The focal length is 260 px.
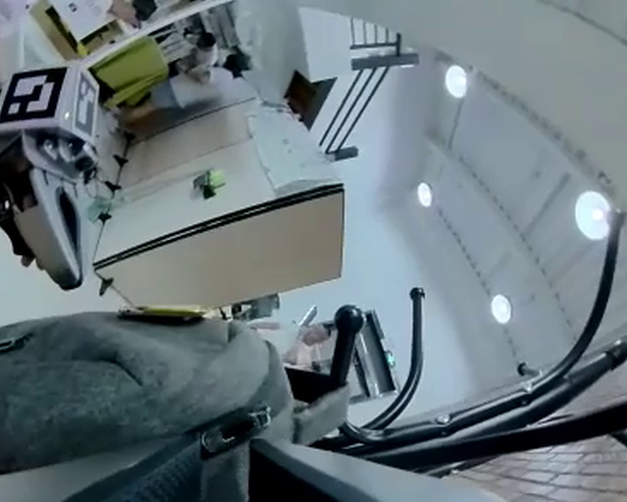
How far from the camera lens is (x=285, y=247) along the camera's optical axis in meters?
1.812

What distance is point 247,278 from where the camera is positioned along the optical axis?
6.353ft

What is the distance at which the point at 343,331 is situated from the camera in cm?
17.1

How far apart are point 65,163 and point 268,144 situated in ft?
6.068

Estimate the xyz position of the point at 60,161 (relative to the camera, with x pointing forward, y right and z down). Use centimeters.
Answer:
(16.8, -22.2, -10.0)

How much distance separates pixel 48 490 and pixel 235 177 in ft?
6.038

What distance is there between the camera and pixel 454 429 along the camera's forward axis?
0.179m

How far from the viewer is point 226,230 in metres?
1.572

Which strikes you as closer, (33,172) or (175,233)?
(33,172)

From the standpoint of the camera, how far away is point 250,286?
200.8 centimetres

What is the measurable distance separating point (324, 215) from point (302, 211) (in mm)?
152

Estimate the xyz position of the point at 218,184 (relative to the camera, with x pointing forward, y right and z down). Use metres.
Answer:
(1.686, -0.618, -0.474)

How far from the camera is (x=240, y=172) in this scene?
1.741m

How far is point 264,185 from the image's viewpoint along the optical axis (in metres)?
1.629

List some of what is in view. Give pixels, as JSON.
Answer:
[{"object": "dark grey backpack", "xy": [65, 382]}]

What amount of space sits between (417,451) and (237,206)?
1.558 metres
